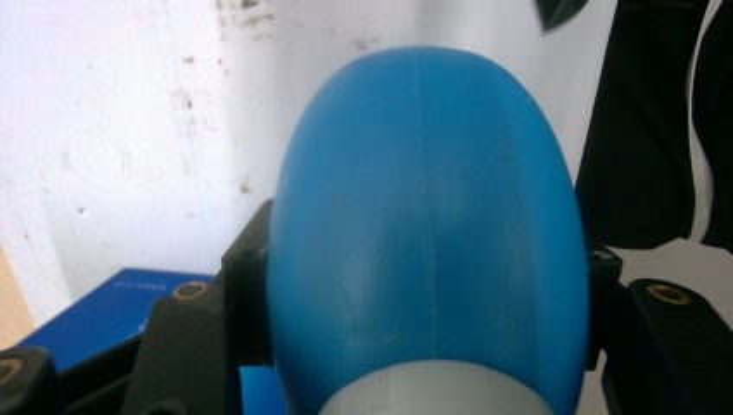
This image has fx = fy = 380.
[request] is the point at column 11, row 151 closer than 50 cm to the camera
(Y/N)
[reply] Y
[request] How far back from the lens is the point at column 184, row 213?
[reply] The point at column 184, row 213 lies at roughly 32.0 cm from the camera.
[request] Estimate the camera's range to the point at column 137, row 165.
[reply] The distance between the lens and the point at column 137, row 165 is 30.7 cm.
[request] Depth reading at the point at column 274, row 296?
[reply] The point at column 274, row 296 appears at a camera distance of 7.2 cm.
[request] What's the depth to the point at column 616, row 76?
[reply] The point at column 616, row 76 is at a depth of 33.3 cm.
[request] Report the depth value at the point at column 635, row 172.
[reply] Measured from the camera, the point at column 635, row 172 is 36.2 cm away.
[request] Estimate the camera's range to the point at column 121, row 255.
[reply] The point at column 121, row 255 sits 34.3 cm from the camera.
